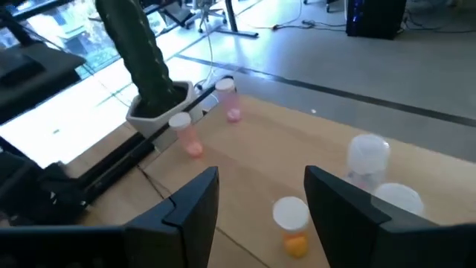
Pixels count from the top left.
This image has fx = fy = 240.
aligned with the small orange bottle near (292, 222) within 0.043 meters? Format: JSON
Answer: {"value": false}
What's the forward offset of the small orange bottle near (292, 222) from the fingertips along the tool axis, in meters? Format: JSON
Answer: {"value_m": 0.044}
